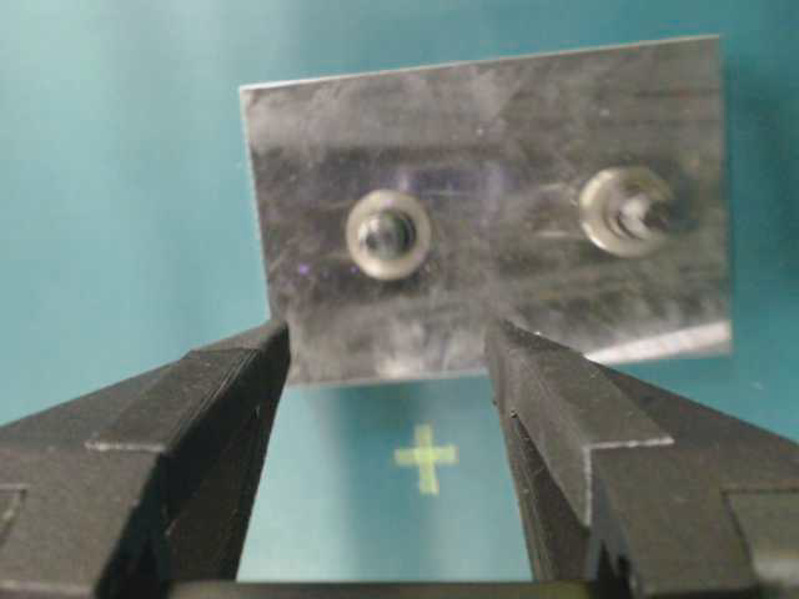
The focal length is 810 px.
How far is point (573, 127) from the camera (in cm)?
25.3
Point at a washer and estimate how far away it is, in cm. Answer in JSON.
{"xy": [363, 243], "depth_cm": 21.0}
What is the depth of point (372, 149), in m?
0.258
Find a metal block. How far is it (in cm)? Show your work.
Pixel: (499, 187)
Endpoints: (261, 240), (728, 193)
Span in pixels = √((728 - 261)² + (240 - 193)²) = 469 px
True span ≈ 14.9 cm
Distance = focal length · true span / span in pixels = 810 · 14.9 / 469 = 25.7 cm
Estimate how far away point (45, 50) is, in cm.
28.6
